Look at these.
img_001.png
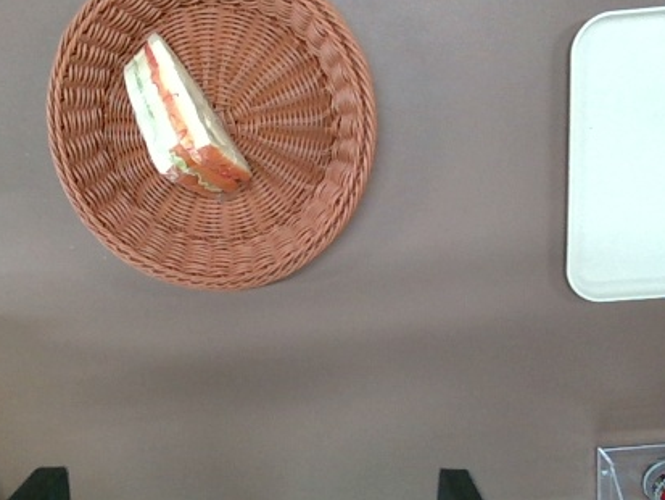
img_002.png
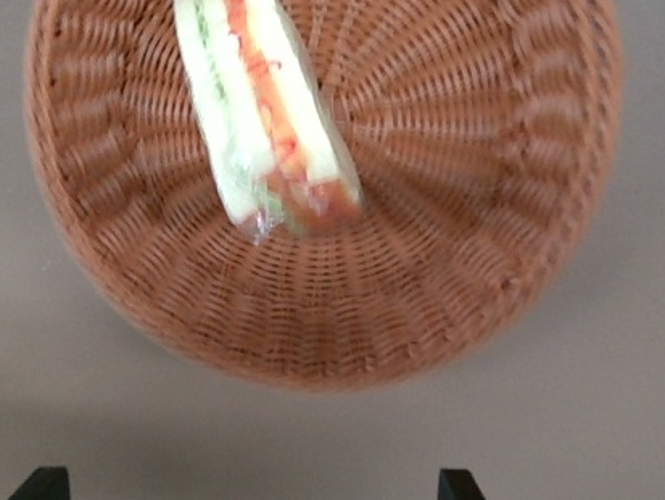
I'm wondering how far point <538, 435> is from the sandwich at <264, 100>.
around 0.291 meters
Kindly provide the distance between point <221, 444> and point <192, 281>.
around 0.128 meters
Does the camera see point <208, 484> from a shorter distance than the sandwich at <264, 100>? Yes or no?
no
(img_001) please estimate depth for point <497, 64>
around 0.583 meters
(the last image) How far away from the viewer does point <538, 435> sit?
around 0.415 meters
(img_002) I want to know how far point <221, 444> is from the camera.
around 0.426 meters
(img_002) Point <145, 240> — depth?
around 0.363 meters
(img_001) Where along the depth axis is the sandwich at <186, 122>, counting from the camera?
around 0.494 meters
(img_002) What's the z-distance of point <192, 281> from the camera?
around 0.373 meters
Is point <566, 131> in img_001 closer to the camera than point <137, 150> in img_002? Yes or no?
no
